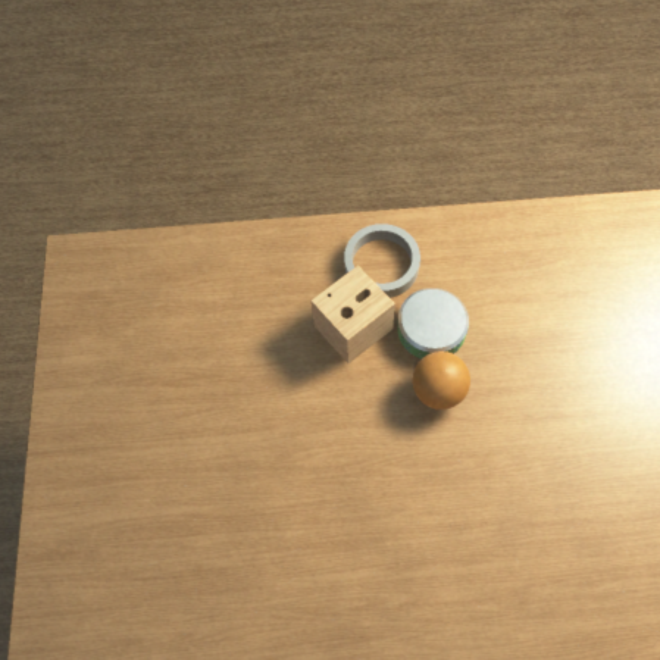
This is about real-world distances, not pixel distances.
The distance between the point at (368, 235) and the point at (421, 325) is 15cm.
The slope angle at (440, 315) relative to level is 0 degrees.
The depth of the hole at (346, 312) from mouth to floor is 3cm.
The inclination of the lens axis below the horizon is 67 degrees.
